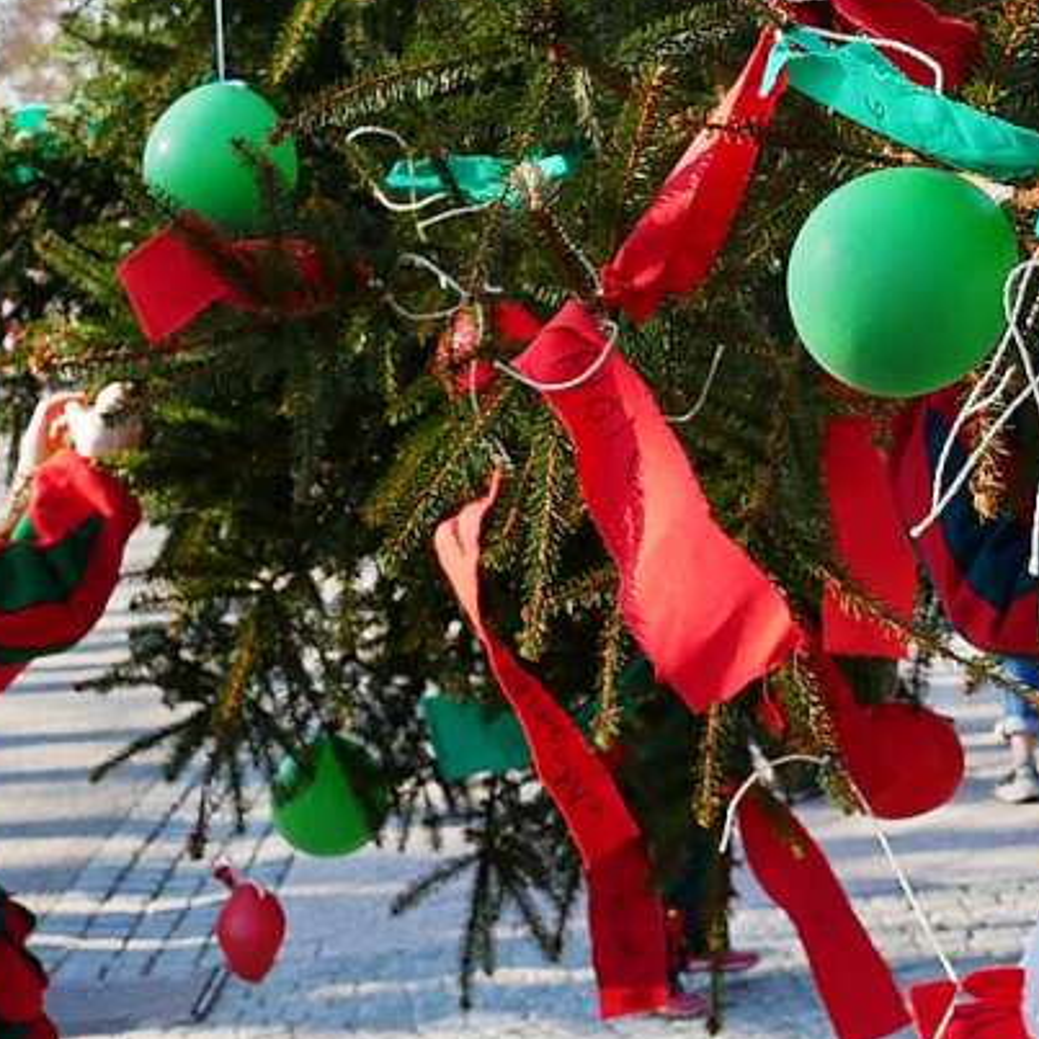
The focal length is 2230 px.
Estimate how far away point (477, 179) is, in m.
2.123
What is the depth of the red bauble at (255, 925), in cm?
335.2
